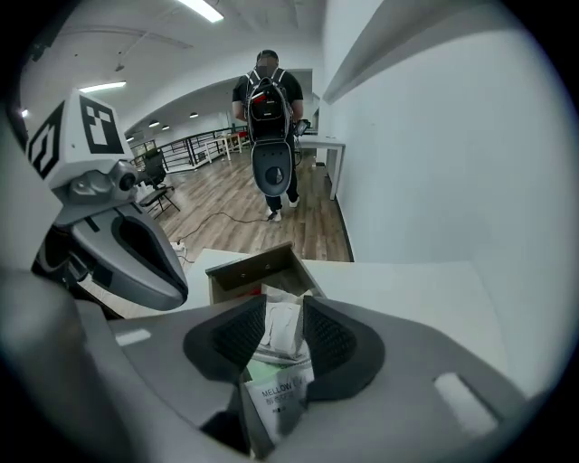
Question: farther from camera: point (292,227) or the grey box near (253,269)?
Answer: Point (292,227).

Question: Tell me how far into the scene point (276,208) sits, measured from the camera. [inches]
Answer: About 60.6 in.

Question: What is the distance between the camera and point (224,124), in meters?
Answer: About 4.179 m.

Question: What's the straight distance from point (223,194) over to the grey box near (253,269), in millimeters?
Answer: About 2222 mm.

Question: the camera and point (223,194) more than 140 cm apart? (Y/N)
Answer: Y.

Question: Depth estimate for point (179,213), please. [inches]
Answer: About 68.8 in.

